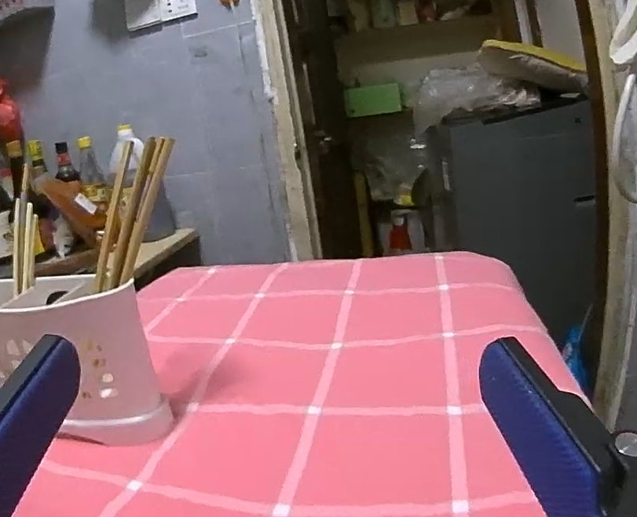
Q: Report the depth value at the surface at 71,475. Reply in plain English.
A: The range from the camera to the surface at 71,475 is 30.6 cm.
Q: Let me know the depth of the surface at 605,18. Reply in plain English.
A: The distance between the lens and the surface at 605,18 is 76.7 cm.
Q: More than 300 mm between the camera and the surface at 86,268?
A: yes
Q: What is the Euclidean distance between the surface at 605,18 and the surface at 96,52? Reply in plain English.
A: The straight-line distance between the surface at 605,18 and the surface at 96,52 is 112.9 cm.
